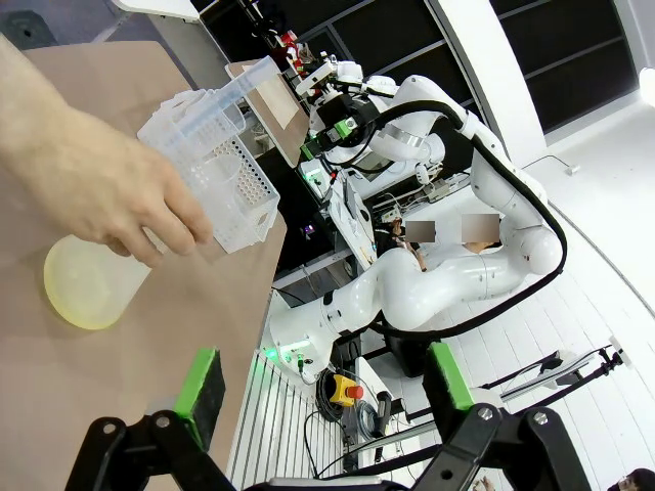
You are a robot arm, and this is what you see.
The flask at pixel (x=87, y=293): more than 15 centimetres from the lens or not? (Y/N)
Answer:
Y
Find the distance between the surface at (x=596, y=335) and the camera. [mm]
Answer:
2176 millimetres
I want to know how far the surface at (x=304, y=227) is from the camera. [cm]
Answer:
276.7 centimetres
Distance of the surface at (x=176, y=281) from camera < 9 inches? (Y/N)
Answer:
N
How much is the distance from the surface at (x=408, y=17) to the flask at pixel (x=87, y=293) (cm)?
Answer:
477.0 centimetres
